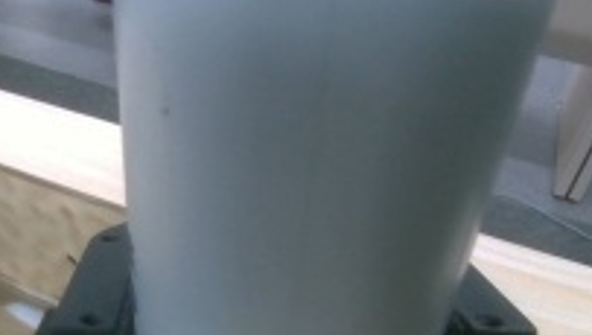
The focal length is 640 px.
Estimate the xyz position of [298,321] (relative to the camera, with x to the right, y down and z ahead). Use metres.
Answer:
(0.000, 0.015, 0.061)

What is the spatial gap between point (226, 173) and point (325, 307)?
17 millimetres

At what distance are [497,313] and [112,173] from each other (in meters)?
0.353

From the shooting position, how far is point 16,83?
171.5 cm

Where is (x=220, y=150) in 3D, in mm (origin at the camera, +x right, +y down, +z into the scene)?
(-6, -1, 53)

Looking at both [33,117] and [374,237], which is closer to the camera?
[374,237]

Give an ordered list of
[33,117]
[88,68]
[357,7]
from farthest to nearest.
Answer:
[88,68], [33,117], [357,7]

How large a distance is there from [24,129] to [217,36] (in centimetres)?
42.2

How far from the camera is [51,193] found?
265 millimetres

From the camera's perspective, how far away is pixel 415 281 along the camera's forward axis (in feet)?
0.203

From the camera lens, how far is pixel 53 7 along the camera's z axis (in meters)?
2.157

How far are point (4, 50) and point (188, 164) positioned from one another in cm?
204.3

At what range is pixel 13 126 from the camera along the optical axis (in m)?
0.430

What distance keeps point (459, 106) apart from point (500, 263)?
34.7 cm

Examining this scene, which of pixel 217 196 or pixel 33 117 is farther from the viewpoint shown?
pixel 33 117

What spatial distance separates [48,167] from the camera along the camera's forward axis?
397 millimetres

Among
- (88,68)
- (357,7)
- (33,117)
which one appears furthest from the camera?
(88,68)

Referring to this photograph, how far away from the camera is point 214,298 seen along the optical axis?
6.0 centimetres

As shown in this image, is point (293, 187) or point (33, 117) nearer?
point (293, 187)

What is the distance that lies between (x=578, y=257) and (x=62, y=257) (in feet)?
4.471

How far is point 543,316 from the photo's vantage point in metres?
0.348

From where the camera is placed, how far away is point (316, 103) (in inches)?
1.99

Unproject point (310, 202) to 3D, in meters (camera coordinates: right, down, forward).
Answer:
(0.001, 0.003, 0.055)
